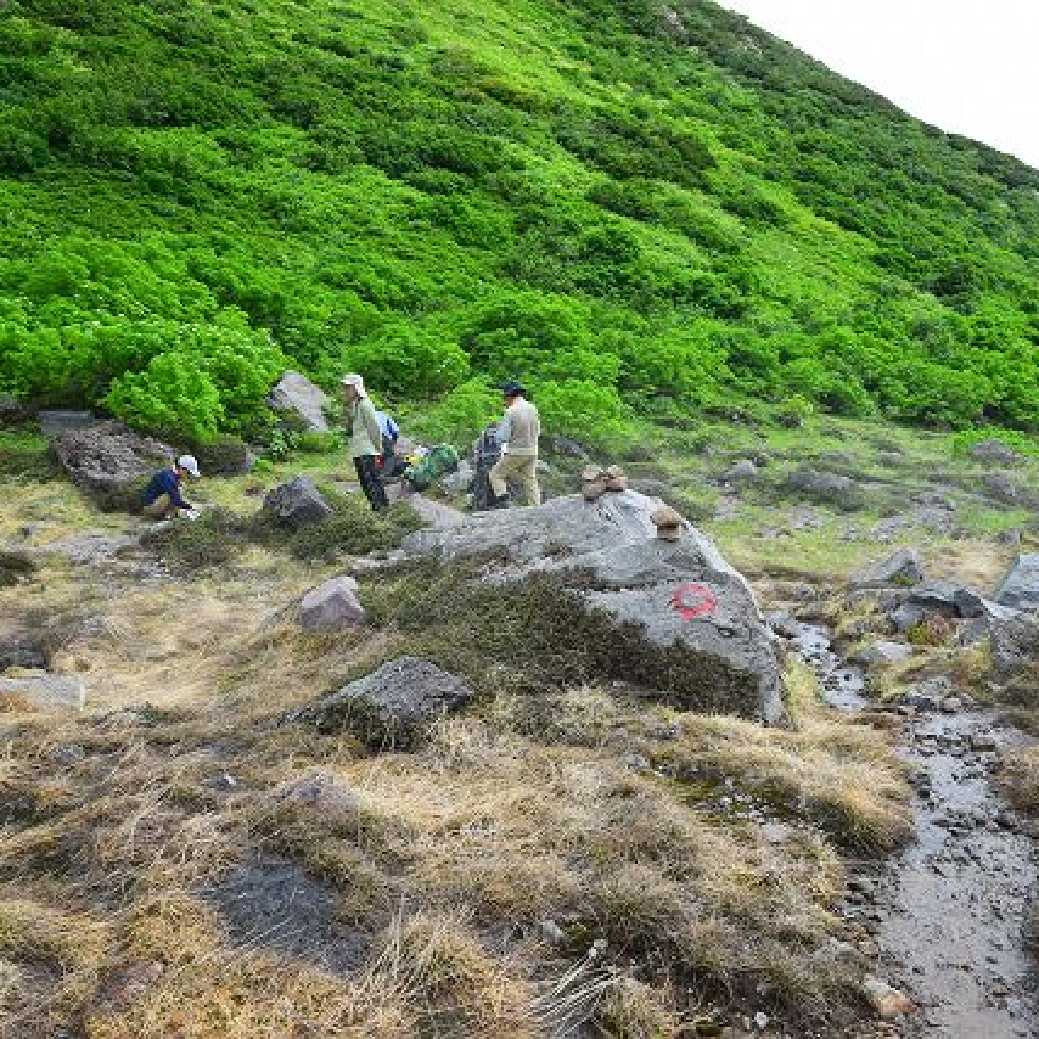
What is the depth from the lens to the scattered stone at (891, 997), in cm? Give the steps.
Edges: (867, 975), (902, 1017)
Real size across the line of sight ≈ 21.4 cm
Apparent size = sqrt((902 - 867)^2 + (1017 - 975)^2) = 55 px
Focal length ≈ 1030 px
Depth = focal length * real size / apparent size = 1030 * 21.4 / 55 = 400.8 cm
